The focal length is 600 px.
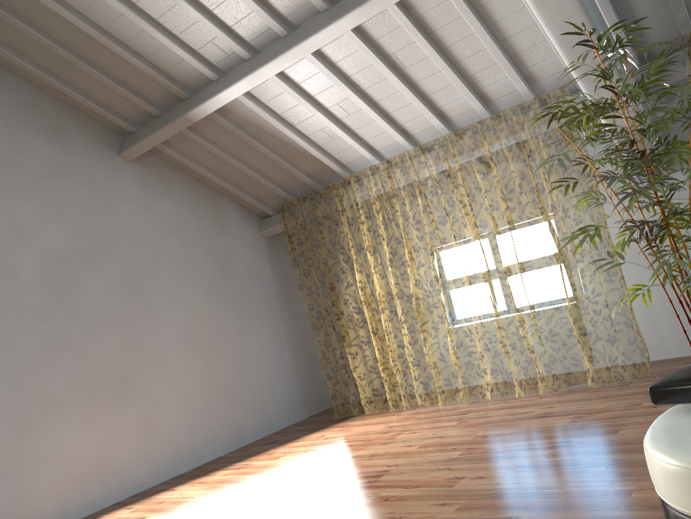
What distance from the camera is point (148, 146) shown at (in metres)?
5.98

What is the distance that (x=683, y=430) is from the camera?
7.45 ft

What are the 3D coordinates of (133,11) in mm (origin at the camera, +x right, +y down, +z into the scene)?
(-1678, -1961, 4733)

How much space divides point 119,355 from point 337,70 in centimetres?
330

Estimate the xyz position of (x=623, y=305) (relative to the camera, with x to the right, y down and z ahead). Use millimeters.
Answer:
(5407, 898, 11625)

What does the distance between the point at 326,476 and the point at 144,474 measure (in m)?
2.08

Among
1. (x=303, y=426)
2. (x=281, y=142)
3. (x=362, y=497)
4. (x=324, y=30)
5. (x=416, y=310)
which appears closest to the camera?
(x=362, y=497)

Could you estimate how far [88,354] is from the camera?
538 centimetres

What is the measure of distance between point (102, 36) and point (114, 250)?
198 centimetres

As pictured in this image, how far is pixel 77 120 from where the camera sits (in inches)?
232

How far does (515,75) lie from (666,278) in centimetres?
221

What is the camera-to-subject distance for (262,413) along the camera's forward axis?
269 inches

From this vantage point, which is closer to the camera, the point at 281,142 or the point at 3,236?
the point at 3,236

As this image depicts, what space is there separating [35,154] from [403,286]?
1113 cm

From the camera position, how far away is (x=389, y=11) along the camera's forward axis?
4.69 m

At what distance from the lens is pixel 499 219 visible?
530 inches

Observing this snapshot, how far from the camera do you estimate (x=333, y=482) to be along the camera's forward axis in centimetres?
419

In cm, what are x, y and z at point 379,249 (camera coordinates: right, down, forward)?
(92, -28, 1614)

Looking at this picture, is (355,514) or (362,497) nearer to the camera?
(355,514)

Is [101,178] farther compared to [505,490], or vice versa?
[101,178]

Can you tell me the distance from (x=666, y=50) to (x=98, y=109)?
16.8ft

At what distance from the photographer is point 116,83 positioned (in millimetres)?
5488

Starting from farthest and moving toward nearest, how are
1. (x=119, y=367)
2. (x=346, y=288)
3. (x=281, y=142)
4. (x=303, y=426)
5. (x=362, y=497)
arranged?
(x=346, y=288) → (x=303, y=426) → (x=281, y=142) → (x=119, y=367) → (x=362, y=497)
